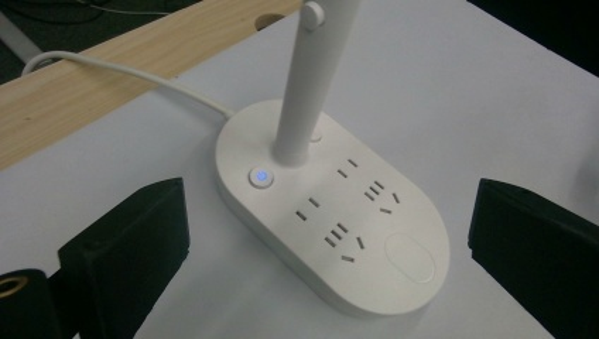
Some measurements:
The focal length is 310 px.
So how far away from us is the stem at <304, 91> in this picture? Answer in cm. about 14.9 cm
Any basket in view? no
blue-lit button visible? yes
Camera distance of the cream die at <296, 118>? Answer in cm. can't see any cream die
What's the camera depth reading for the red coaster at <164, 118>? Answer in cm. not in the image
